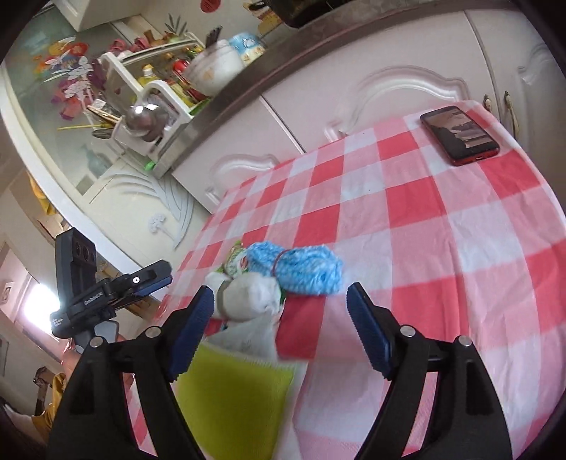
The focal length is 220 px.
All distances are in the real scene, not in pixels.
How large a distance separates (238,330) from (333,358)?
80 millimetres

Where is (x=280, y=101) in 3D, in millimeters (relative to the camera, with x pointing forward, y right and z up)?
(345, 0, 236)

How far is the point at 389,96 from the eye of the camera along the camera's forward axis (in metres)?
0.272

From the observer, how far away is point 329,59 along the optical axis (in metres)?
0.258

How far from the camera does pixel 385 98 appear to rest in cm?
27.8

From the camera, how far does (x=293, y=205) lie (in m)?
0.306

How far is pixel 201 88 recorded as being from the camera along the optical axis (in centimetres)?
36.9

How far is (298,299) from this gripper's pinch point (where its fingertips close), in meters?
0.069

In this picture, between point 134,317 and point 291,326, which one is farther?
point 134,317

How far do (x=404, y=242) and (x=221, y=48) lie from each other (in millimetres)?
465

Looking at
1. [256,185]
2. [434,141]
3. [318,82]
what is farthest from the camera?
[256,185]

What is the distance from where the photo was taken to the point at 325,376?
0.414 feet

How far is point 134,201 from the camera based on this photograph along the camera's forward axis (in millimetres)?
581

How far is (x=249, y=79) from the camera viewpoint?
0.991 ft

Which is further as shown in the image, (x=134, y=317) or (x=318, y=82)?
(x=134, y=317)

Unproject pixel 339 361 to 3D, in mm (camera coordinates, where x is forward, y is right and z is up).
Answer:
(129, 42, -92)

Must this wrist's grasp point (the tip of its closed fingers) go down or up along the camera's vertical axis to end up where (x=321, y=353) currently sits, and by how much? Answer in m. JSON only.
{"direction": "down", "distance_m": 0.055}

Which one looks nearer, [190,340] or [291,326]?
[190,340]

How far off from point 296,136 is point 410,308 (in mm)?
366

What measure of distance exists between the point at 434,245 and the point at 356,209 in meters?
0.099

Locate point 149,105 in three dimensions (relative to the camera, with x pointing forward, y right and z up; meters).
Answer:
(0.391, -0.317, 0.303)

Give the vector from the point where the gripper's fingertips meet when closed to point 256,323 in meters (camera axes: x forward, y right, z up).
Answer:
(0.033, -0.021, -0.038)

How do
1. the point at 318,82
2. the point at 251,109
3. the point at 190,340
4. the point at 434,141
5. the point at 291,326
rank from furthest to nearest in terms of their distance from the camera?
the point at 251,109, the point at 318,82, the point at 434,141, the point at 291,326, the point at 190,340

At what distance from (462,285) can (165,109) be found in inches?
24.24

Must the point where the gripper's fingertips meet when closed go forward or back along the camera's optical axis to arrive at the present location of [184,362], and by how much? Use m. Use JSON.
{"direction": "back", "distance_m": 0.059}

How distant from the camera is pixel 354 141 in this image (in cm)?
31.9

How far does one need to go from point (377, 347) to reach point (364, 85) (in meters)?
0.362
